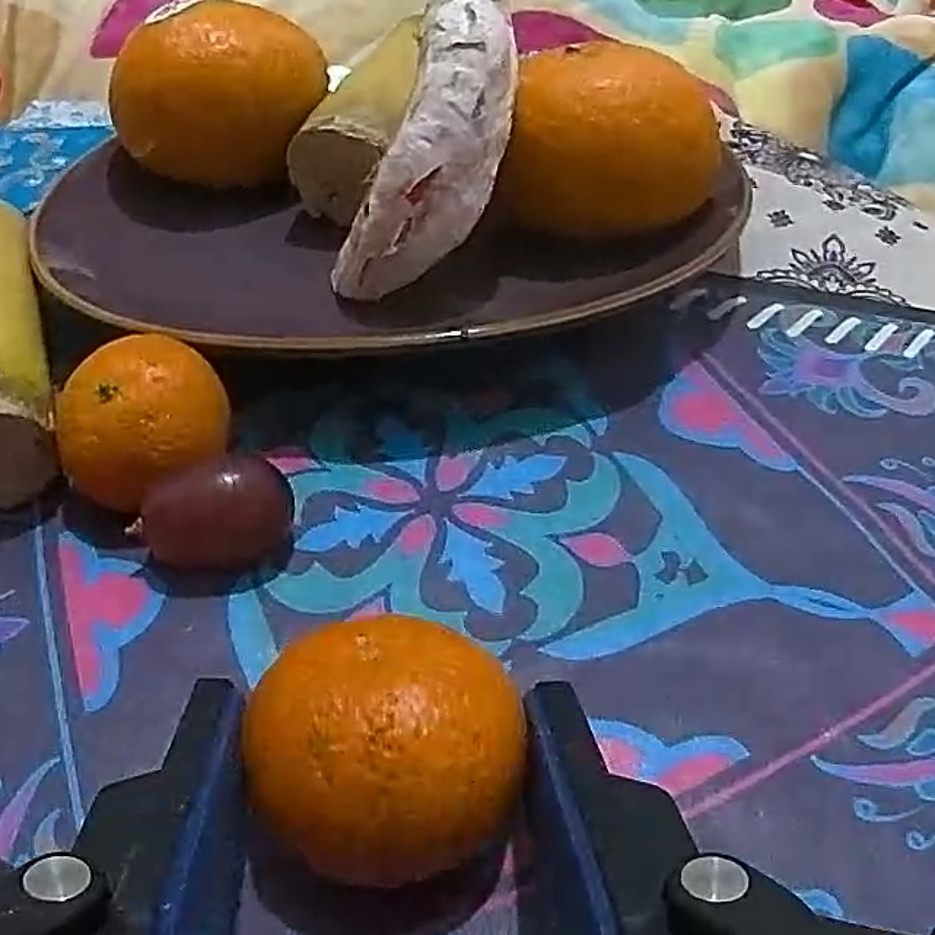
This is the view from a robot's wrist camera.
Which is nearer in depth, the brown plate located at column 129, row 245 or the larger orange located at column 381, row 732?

the larger orange

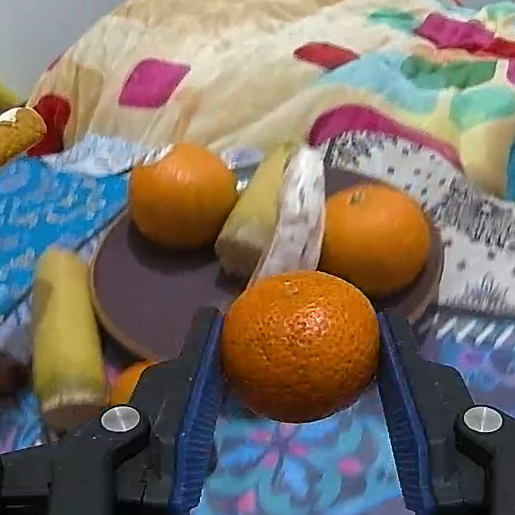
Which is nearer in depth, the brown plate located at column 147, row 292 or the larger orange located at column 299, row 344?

the larger orange

